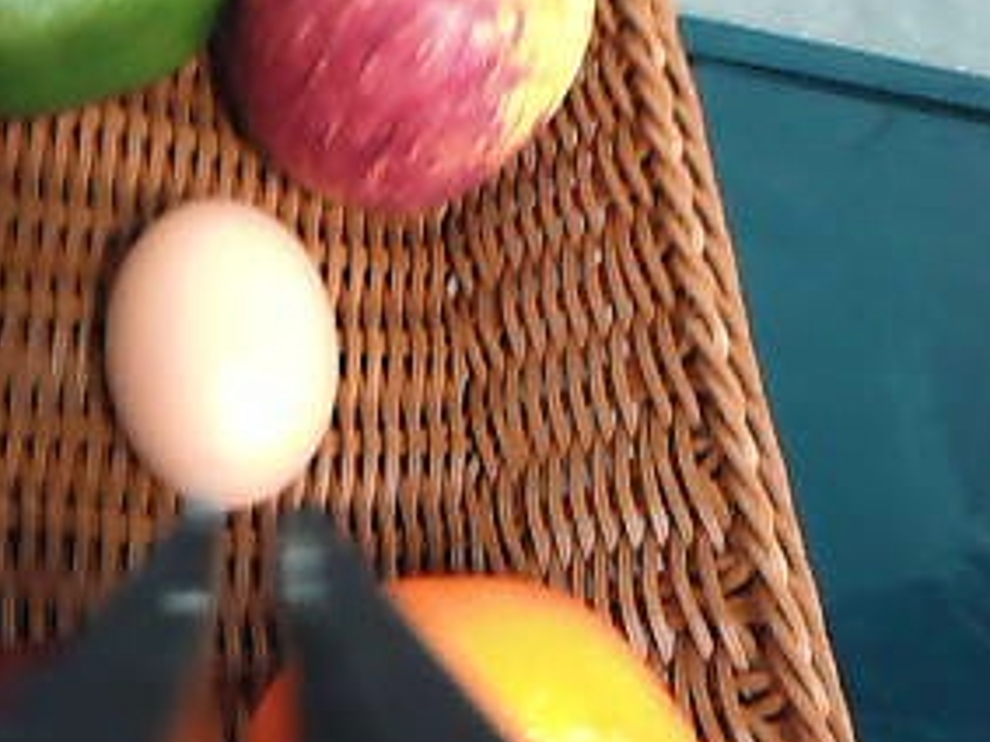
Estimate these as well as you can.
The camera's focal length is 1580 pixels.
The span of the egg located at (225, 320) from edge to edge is 4.2 centimetres.
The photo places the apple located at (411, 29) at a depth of 29.8 centimetres.
